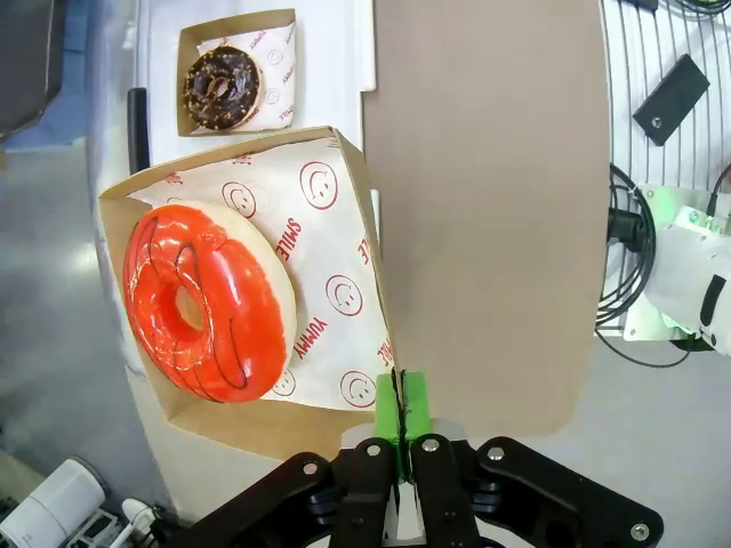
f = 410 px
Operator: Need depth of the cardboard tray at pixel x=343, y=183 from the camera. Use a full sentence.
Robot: The cardboard tray at pixel x=343, y=183 sits 14.0 centimetres from the camera.
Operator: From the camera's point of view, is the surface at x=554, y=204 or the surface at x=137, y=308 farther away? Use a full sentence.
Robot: Measured from the camera, the farther of the surface at x=137, y=308 and the surface at x=554, y=204 is the surface at x=554, y=204.
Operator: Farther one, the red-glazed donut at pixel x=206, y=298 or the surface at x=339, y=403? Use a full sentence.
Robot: Given the red-glazed donut at pixel x=206, y=298 and the surface at x=339, y=403, the farther one from the lens is the surface at x=339, y=403.
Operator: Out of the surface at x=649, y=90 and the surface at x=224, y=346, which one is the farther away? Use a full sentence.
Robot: Between the surface at x=649, y=90 and the surface at x=224, y=346, the one lying at greater depth is the surface at x=649, y=90.
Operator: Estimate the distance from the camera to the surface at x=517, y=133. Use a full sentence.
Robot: Along the camera's viewing axis, the surface at x=517, y=133 is 38.0 centimetres out.
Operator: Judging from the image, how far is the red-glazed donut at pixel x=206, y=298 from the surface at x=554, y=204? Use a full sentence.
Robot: The red-glazed donut at pixel x=206, y=298 and the surface at x=554, y=204 are 36.6 centimetres apart.
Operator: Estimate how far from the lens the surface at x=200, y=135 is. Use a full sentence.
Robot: The surface at x=200, y=135 is at a depth of 41.2 centimetres.
